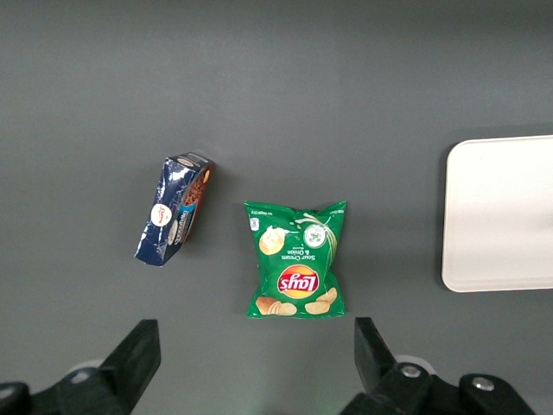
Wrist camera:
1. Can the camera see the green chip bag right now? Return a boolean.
true
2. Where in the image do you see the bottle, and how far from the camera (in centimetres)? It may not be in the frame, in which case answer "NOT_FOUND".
NOT_FOUND
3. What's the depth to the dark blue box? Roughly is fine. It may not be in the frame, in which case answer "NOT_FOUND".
Approximately 45 centimetres.
